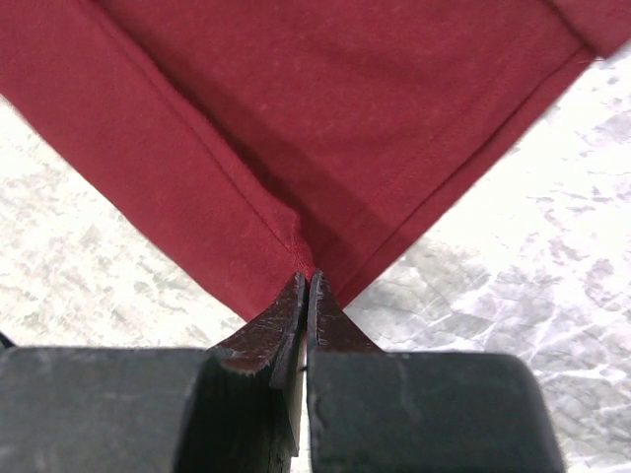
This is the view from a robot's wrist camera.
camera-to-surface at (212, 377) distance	0.04 m.
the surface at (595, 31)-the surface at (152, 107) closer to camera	The surface at (595, 31).
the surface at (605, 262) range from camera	0.18 m.
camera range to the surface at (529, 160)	0.18 m.
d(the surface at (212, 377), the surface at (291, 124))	0.18 m.
